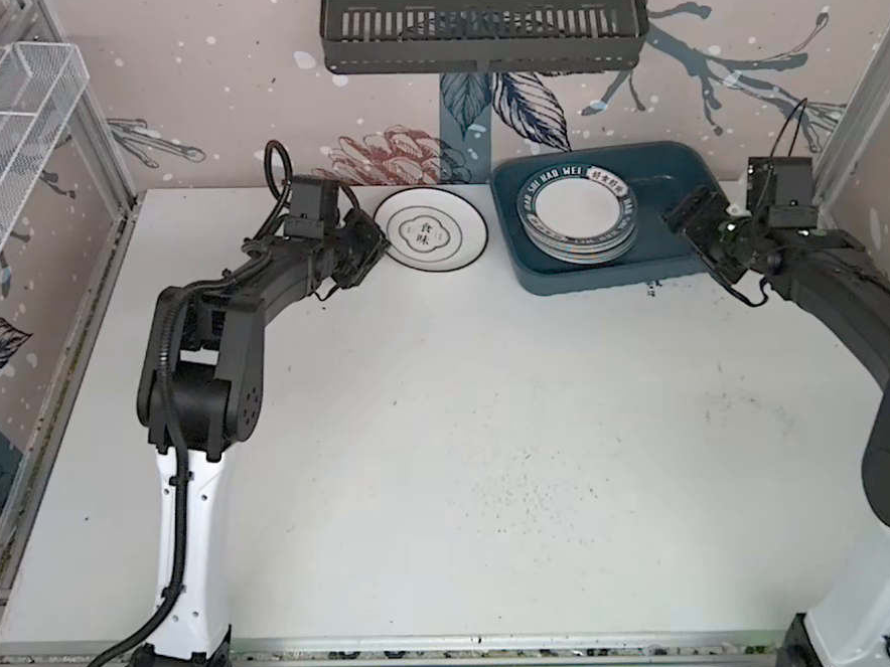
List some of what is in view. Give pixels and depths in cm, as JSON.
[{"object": "black hanging wire basket", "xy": [435, 19], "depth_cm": 107.5}, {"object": "teal plastic bin", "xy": [538, 271], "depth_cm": 107.6}]
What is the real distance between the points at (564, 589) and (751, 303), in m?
0.387
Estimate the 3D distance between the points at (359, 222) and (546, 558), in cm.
48.0
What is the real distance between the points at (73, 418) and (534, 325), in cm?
64.3
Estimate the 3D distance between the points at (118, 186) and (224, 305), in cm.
67.9
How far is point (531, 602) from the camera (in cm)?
82.3
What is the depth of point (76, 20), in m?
1.028
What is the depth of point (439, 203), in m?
1.163
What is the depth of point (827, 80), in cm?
110.0
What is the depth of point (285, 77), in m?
1.106
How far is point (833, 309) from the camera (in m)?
0.633
